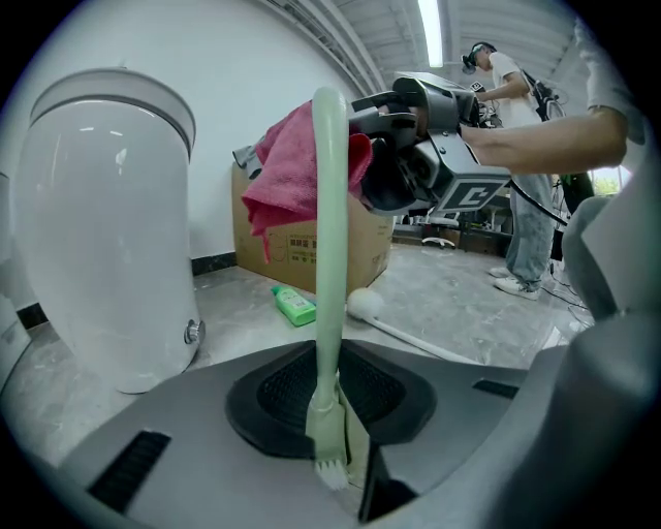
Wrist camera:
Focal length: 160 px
Input: Is the white round-ended stick at x=364, y=303 nearer to the camera than pixel x=288, y=183, or the other way round?
Output: pixel x=288, y=183
Input: The pale green toilet brush at x=328, y=301: more than 200 mm from the lens or not?
Output: nope
Input: Let me know the depth of pixel x=215, y=256. In millimetres, please.
Output: 796 mm
Input: Depth estimate for the cloth at x=290, y=177, please. In millimetres, please.
Output: 107 mm
Input: How far apart are pixel x=281, y=273 and the white round-ended stick at x=364, y=303 in real space, point to point (millimetres)?
Output: 416 mm
Input: Which is closest to the camera between pixel x=211, y=271 and pixel x=463, y=301?
Output: pixel x=463, y=301
